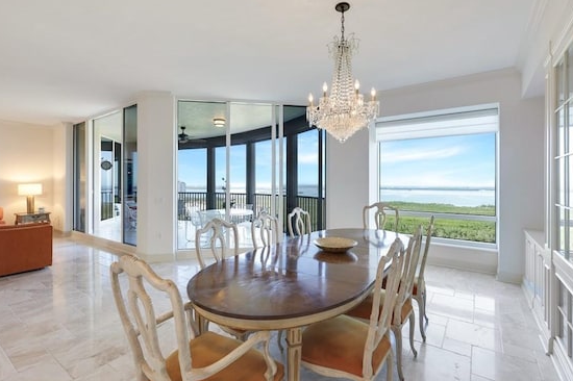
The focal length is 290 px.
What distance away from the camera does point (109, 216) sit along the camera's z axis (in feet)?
21.4

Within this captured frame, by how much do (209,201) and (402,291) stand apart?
4137 millimetres

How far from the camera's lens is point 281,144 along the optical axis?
534 cm

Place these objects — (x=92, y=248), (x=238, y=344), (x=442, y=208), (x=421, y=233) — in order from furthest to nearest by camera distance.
(x=92, y=248) > (x=442, y=208) > (x=421, y=233) > (x=238, y=344)

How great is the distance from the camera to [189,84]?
436 cm

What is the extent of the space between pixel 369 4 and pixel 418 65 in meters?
1.60

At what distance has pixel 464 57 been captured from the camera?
10.8 ft

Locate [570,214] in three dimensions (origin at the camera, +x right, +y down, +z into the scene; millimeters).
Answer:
(1959, 167, 1941)

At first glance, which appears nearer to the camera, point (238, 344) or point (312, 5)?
point (238, 344)

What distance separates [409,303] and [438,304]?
4.12 ft

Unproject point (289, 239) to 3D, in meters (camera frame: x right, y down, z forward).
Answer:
(0.03, 0.50, 2.97)

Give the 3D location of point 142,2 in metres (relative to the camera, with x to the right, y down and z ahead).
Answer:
(-1.15, -1.51, 2.28)

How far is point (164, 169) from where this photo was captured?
16.2 feet

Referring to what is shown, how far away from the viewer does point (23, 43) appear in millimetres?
3002

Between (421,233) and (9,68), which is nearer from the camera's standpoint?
(421,233)

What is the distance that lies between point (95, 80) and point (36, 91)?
131cm

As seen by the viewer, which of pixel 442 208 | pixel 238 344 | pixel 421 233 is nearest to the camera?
pixel 238 344

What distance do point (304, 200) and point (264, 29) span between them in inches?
135

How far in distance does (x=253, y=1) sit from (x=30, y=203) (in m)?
7.78

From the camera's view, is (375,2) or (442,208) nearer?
(375,2)

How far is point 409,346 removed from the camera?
2.41m

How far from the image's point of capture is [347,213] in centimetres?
505

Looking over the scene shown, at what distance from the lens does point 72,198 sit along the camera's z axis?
7.26m
